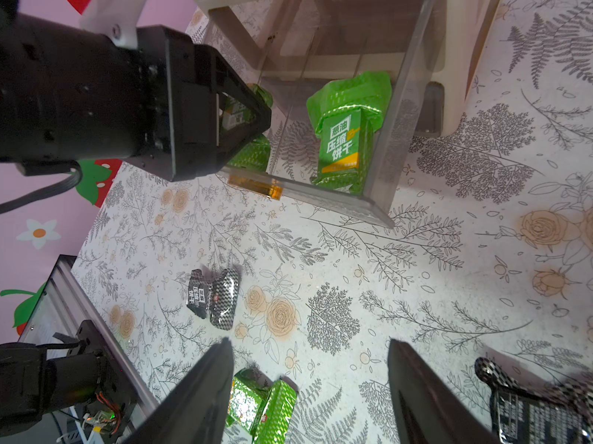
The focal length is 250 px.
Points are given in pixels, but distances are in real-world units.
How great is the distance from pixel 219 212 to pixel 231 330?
0.15 meters

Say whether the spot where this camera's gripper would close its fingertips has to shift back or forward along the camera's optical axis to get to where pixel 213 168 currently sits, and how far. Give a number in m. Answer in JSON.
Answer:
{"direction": "forward", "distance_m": 0.055}

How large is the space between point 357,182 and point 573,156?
187 millimetres

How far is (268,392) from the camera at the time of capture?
26.4cm

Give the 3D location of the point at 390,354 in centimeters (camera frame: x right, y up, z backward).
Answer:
(3.5, -4.5, -9.1)

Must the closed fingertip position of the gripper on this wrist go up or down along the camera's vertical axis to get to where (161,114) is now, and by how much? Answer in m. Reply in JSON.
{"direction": "up", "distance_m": 0.100}

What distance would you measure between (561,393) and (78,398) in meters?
0.54

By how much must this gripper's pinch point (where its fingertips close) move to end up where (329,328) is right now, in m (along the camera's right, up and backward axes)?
(0.029, -0.052, -0.158)

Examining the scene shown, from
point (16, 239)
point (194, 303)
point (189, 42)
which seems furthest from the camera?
point (16, 239)

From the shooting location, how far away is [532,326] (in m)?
0.18

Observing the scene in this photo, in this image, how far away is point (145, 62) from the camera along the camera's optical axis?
0.12m

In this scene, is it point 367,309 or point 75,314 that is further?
point 75,314

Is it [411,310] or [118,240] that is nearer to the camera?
[411,310]

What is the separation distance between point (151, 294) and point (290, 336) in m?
0.26

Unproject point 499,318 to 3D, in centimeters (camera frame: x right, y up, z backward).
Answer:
(15.9, -7.1, -18.9)

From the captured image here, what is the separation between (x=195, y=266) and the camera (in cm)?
37.2

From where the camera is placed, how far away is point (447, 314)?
0.21m

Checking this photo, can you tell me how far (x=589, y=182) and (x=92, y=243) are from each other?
29.17 inches

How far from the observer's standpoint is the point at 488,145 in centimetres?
22.0

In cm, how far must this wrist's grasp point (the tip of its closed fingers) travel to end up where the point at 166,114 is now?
12.6

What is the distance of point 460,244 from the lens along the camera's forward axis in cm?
21.4

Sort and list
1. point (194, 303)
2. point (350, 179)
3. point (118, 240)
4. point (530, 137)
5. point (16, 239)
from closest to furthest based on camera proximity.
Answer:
1. point (350, 179)
2. point (530, 137)
3. point (194, 303)
4. point (118, 240)
5. point (16, 239)

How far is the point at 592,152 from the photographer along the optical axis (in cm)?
18.4

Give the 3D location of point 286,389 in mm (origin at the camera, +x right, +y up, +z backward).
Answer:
(-9, -159, -257)

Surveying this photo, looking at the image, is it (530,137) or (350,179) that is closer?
(350,179)

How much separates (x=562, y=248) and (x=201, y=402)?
25.4 cm

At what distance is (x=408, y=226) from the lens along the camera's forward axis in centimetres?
23.9
